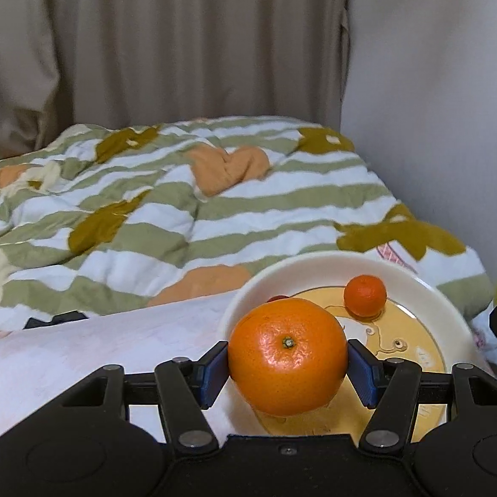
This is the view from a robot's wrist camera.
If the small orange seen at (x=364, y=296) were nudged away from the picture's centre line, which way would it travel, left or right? Right
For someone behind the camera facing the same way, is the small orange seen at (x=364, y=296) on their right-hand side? Yes
